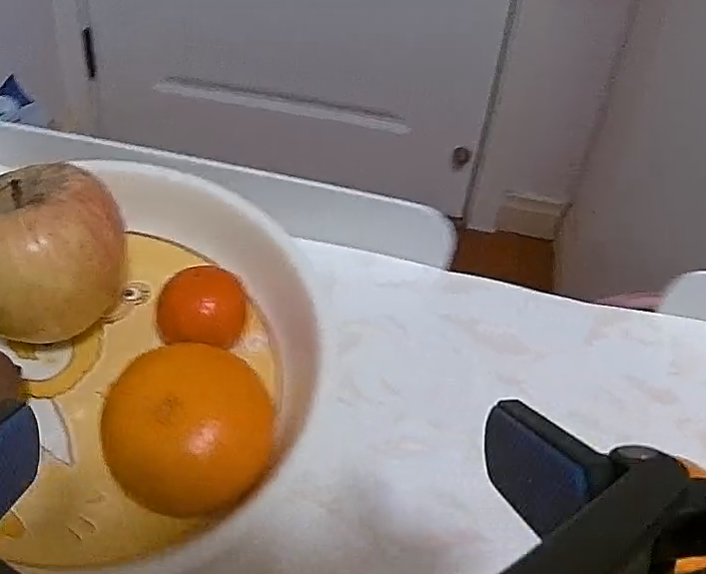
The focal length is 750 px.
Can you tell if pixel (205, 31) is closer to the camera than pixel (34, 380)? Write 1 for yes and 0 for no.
0
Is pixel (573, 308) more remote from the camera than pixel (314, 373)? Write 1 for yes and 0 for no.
1
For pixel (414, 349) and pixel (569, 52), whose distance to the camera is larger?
pixel (569, 52)
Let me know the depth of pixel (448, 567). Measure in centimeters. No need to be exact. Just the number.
25
